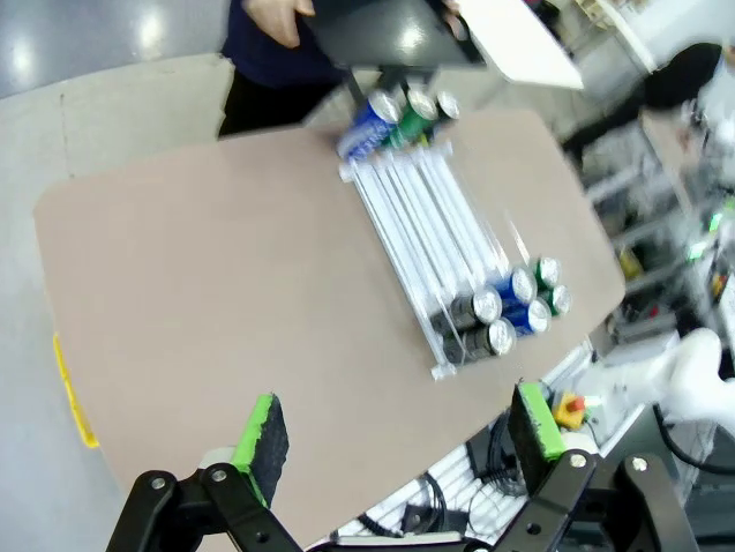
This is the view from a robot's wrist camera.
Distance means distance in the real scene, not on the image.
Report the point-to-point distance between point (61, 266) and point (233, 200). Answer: approximately 10.5 in
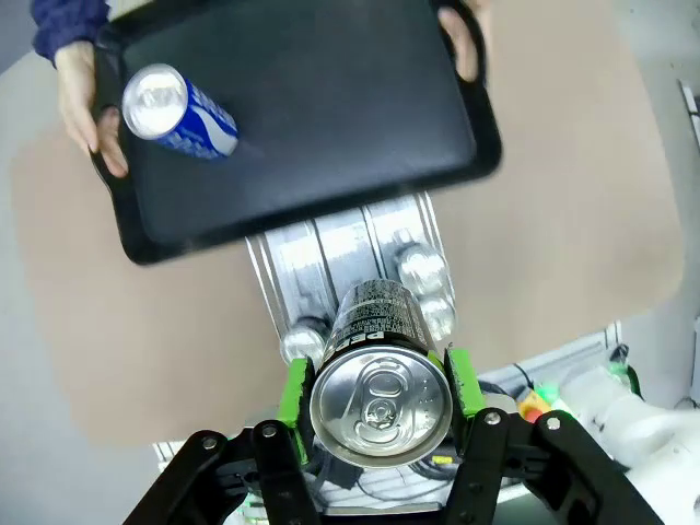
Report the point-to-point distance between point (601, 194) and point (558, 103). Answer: approximately 6.2 in
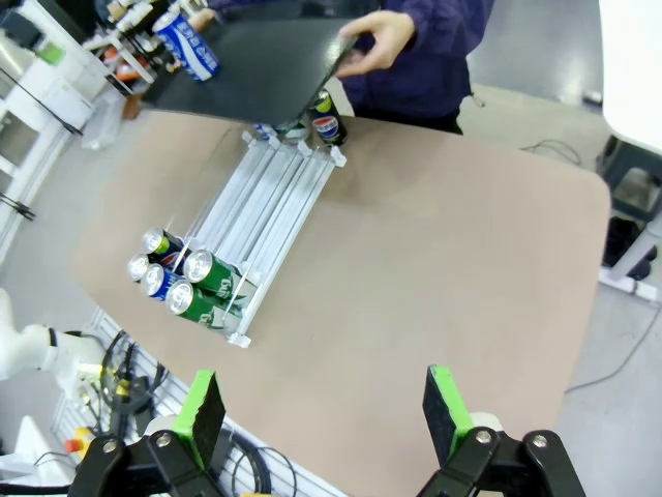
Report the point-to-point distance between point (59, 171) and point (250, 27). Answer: approximately 144.4 in
